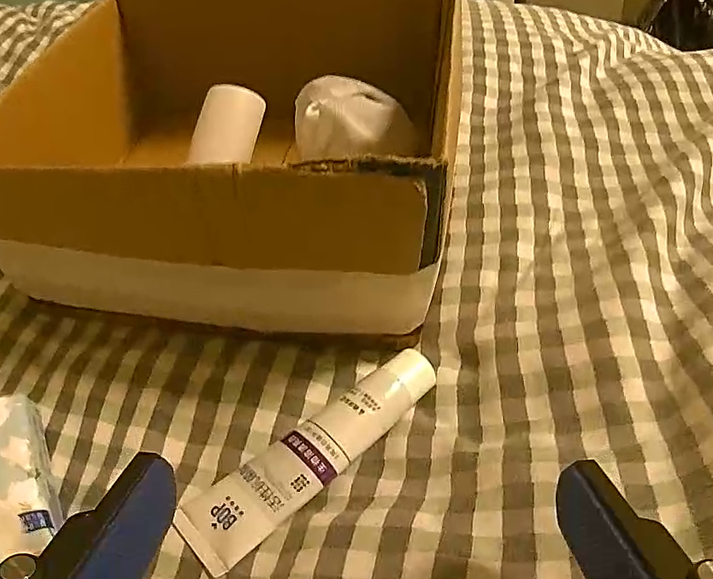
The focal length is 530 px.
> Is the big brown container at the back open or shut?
It is open at the top.
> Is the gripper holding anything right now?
No, nothing is held between its fingers.
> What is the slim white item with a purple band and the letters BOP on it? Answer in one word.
Tube
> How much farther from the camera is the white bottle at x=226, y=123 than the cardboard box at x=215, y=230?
6.6cm
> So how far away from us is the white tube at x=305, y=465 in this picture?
17.7cm
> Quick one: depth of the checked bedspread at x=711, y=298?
18.4cm
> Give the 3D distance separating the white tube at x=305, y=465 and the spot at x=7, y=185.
15.7cm
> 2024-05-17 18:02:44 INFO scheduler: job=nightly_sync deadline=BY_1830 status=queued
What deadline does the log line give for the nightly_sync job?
The deadline given is BY_1830.
